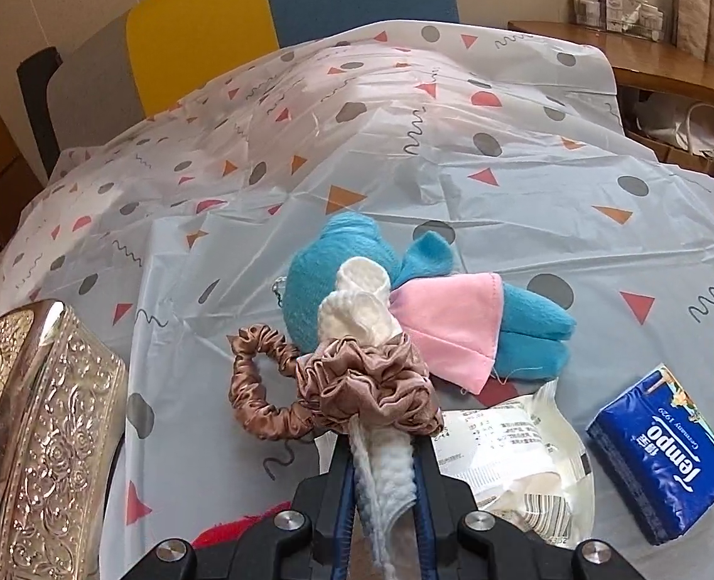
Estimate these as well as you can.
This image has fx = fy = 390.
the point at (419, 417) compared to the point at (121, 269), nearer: The point at (419, 417).
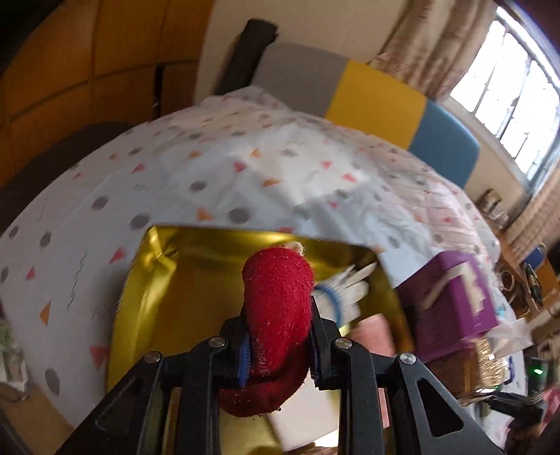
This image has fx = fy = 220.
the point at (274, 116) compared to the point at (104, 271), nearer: The point at (104, 271).
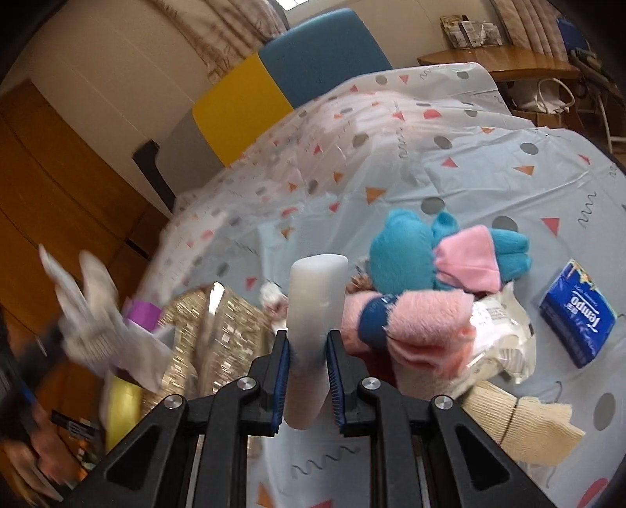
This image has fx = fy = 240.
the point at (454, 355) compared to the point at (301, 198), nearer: The point at (454, 355).
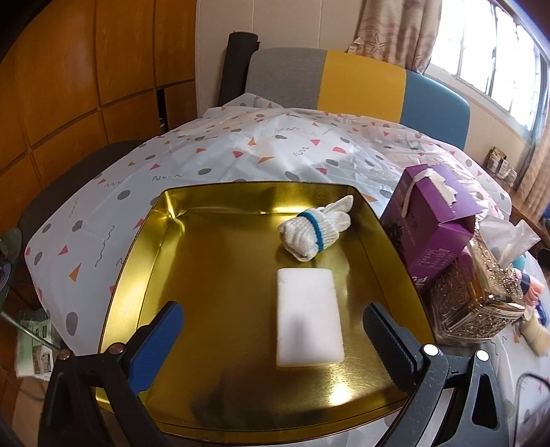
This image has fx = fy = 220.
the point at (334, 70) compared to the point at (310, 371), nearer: The point at (310, 371).
